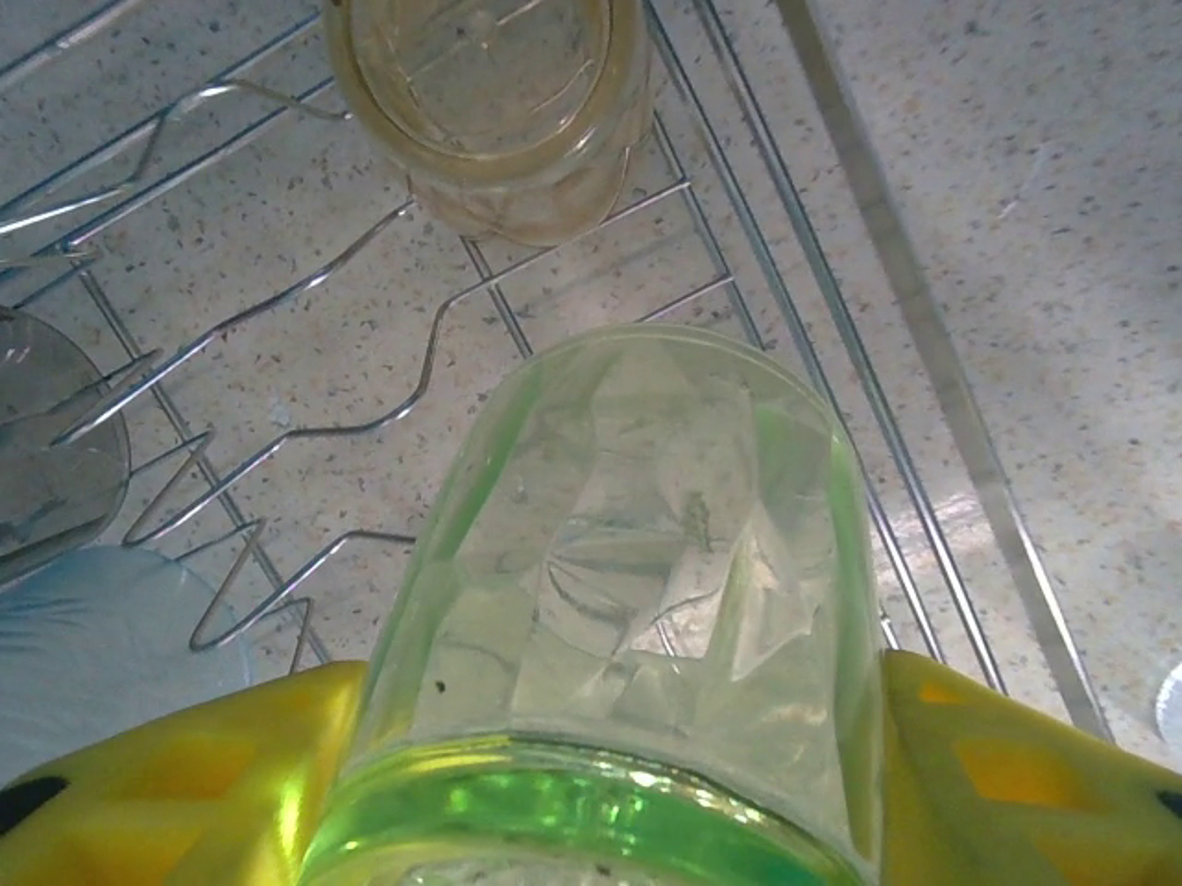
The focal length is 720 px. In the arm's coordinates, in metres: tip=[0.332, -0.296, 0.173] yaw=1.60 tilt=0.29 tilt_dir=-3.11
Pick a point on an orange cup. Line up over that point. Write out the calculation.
Orange cup: at (490, 111)
Going straight down, the gripper lands at: (604, 458)
Error right in the picture ≈ -0.021 m
Error up in the picture ≈ 0.085 m
Picture right, in the arm's axes = (cos(yaw), sin(yaw)) = (cos(1.60), sin(1.60)) = (-0.029, 1.000)
Picture up, in the arm's axes = (-sin(yaw), cos(yaw)) = (-1.000, -0.029)
Move = error right * picture right + error up * picture up = -0.021 * (-0.029, 1.000) + 0.085 * (-1.000, -0.029) = (-0.084, -0.023) m
New position = tip + move = (0.332, -0.296) + (-0.084, -0.023) = (0.248, -0.319) m
Length of the move = sqrt((-0.084)^2 + (-0.023)^2) = 0.087 m
Lined up to begin with (within 0.02 m)? 0.087 >= 0.02, so no
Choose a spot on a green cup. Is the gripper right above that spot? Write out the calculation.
Green cup: at (628, 610)
Going straight down, the gripper lands at: (604, 458)
Error right in the picture ≈ 0.004 m
Error up in the picture ≈ 0.020 m (measured in the arm's xy plane; from this camera angle, the point appears below the landing spot)
Picture right, in the arm's axes = (cos(yaw), sin(yaw)) = (cos(1.60), sin(1.60)) = (-0.029, 1.000)
Picture up, in the arm's axes = (-sin(yaw), cos(yaw)) = (-1.000, -0.029)
Move = error right * picture right + error up * picture up = 0.004 * (-0.029, 1.000) + 0.020 * (-1.000, -0.029) = (-0.020, 0.003) m
New position = tip + move = (0.332, -0.296) + (-0.020, 0.003) = (0.312, -0.293) m
Length of the move = sqrt((-0.020)^2 + 0.003^2) = 0.02022 m
Lined up (within 0.02 m)? 0.02022 >= 0.02, so no
